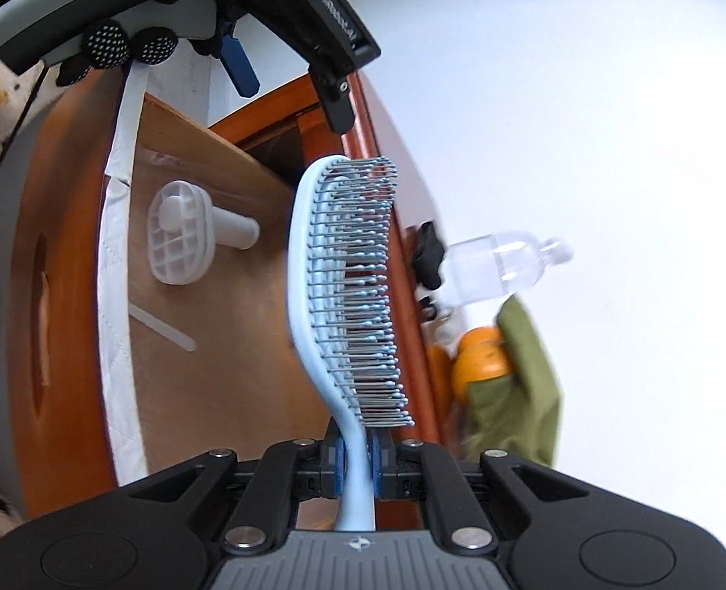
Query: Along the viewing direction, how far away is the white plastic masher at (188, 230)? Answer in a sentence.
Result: The white plastic masher at (188, 230) sits about 0.264 meters away.
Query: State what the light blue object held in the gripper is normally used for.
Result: It is a hairbrush, normally used for brushing and detangling hair.
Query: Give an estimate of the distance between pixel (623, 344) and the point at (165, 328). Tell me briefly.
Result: About 0.697 meters apart.
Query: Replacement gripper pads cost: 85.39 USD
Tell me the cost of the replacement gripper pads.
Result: The replacement gripper pads cost 85.39 USD.
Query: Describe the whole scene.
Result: A black gripper holds a light blue hairbrush in front of an open wooden drawer that contains a white plastic item with a grid-like head and a thin white stick. Beside the drawer are a clear plastic bottle, some orange round items and something olive green, against a pale wall. Part of another dark mechanical device reaches in at the top left.
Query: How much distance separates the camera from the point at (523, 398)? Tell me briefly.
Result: About 0.263 meters from the camera.
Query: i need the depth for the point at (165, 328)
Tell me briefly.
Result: 0.272 meters from the camera.
